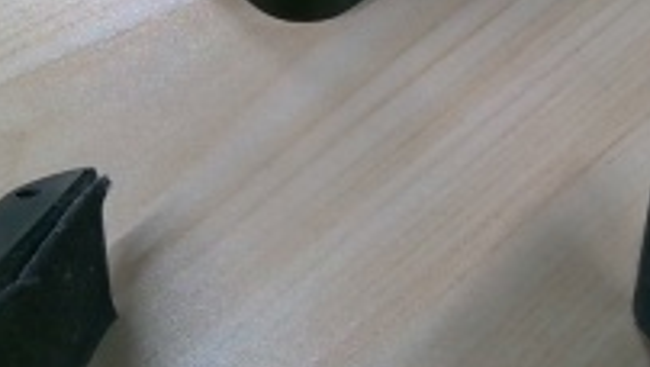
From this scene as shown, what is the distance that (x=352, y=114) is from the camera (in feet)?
0.39

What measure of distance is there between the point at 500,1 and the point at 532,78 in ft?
0.06

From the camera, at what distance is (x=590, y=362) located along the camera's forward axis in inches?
4.02

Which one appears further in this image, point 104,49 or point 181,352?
point 104,49

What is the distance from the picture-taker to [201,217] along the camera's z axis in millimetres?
110

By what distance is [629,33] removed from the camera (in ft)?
0.43

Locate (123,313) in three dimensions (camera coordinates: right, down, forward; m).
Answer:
(-0.030, 0.019, 0.103)

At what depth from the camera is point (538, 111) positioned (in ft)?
0.40

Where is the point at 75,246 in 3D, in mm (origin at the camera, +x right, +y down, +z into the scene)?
(-29, 7, 81)

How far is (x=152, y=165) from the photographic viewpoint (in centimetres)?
11.4

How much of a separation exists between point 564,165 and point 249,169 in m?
0.05

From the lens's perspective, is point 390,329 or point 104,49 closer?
point 390,329

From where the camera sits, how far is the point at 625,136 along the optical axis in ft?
0.39

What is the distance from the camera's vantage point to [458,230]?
0.11 m

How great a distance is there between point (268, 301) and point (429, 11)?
6.3 cm

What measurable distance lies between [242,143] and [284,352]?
35mm

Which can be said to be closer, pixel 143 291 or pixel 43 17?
pixel 143 291

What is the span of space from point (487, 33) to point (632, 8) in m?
0.03

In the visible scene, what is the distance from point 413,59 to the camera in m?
0.12

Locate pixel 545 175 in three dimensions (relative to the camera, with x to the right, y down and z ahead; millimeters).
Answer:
(36, -1, 116)
